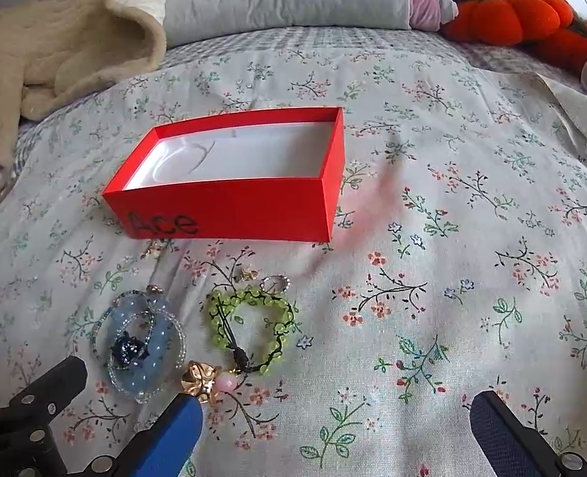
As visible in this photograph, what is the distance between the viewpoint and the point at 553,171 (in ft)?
0.82

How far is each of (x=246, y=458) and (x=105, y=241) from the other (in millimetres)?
234

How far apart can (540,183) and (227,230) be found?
28.9 centimetres

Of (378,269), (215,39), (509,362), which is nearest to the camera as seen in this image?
(509,362)

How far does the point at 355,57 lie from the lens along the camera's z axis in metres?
0.41

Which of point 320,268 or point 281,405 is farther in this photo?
point 320,268

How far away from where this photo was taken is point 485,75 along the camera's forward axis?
39.4 centimetres

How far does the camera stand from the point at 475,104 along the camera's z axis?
0.36 meters

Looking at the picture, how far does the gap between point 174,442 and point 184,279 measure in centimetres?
15.2

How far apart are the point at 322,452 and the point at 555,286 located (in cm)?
19.4

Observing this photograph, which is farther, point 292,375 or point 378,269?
point 378,269

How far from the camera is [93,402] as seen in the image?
16.9cm

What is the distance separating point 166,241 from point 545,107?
1.663 feet

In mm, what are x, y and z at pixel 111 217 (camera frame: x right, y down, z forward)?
(-182, -29, 285)

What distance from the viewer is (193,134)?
0.28 metres

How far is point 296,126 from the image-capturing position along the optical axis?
0.816ft

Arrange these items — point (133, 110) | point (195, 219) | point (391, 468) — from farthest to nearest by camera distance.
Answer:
point (133, 110), point (195, 219), point (391, 468)

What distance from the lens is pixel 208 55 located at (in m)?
0.49

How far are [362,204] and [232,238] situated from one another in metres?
0.10

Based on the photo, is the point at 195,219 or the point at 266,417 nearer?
the point at 266,417

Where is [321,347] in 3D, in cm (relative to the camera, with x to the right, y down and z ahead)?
(1.5, 6.1, 17.2)

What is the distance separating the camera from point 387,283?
0.19 metres

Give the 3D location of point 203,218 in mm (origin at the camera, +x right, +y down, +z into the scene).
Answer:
(-65, -16, 226)
